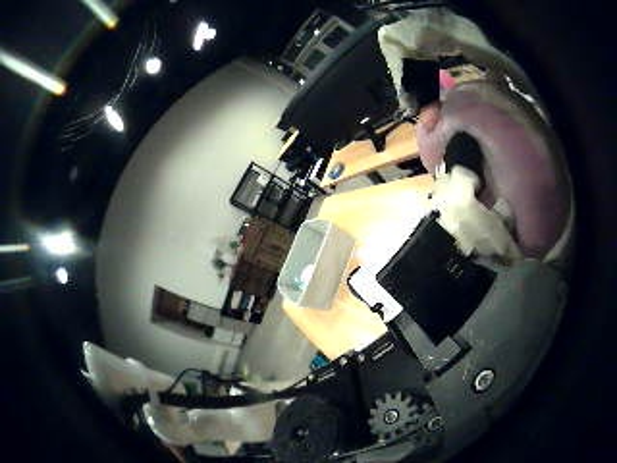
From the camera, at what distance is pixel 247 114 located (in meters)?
2.626

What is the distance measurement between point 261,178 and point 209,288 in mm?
2260

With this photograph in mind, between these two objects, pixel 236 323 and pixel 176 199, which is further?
pixel 236 323

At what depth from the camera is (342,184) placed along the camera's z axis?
2.309 metres

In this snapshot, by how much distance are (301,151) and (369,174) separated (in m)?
1.961

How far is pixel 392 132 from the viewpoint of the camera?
1.888 ft

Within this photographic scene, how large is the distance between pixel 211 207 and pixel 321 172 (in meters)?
2.049

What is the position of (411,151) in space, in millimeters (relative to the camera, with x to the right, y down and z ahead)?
(400, -295, 443)

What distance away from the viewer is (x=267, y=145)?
2.863 m

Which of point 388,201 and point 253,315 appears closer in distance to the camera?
point 388,201

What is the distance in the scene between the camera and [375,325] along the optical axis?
14.47 inches

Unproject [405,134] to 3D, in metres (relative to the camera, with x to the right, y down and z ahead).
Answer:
(0.434, -0.416, 0.493)

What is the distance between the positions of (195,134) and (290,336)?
3.929 metres

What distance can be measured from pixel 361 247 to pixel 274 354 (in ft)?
7.423

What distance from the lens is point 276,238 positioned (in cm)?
254.6

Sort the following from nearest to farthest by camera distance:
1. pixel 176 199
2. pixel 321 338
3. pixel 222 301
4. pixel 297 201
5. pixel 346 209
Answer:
pixel 321 338, pixel 346 209, pixel 176 199, pixel 222 301, pixel 297 201

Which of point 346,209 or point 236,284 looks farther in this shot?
point 236,284

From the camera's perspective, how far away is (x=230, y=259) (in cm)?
234.5

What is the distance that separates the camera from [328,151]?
8.314ft

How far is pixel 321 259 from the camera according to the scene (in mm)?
501

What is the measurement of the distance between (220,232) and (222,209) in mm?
425

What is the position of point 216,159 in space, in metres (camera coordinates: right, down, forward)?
(-1.754, -1.324, 2.348)

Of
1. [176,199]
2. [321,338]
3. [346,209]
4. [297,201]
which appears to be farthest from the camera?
[297,201]
